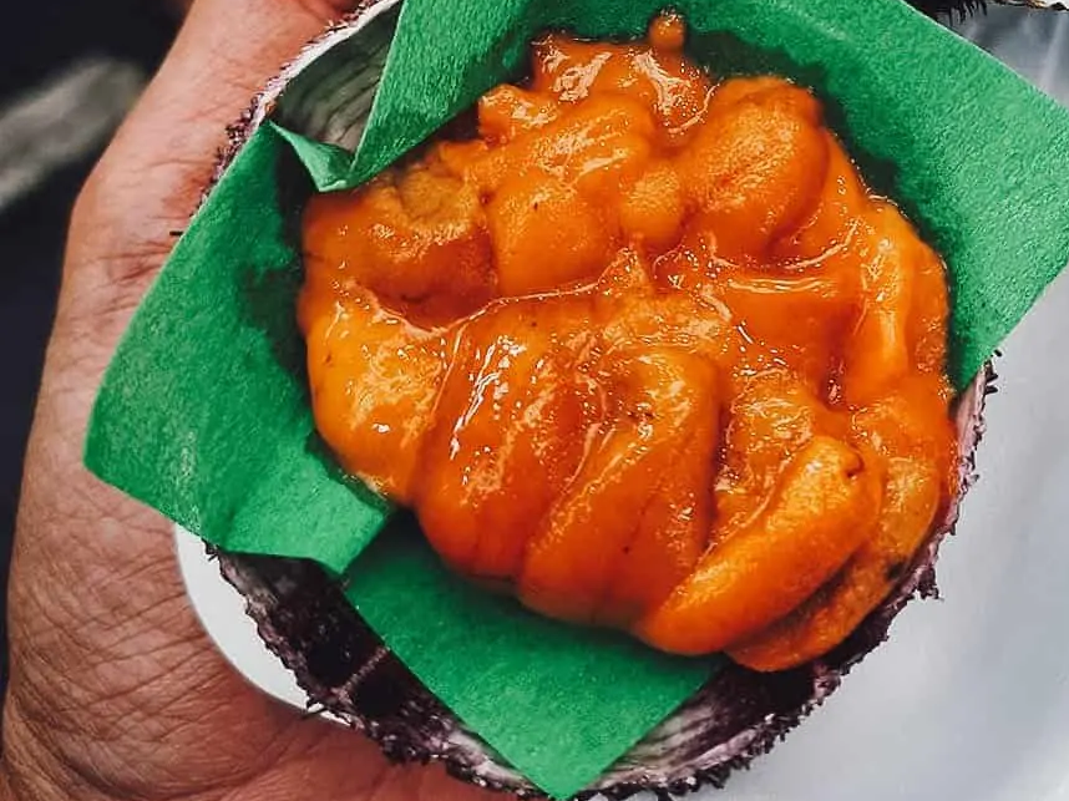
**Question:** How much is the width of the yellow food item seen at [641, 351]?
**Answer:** About 62 millimeters.

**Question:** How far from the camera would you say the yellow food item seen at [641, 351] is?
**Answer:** About 210 millimeters.

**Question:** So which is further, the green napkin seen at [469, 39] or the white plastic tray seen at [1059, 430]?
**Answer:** The white plastic tray.

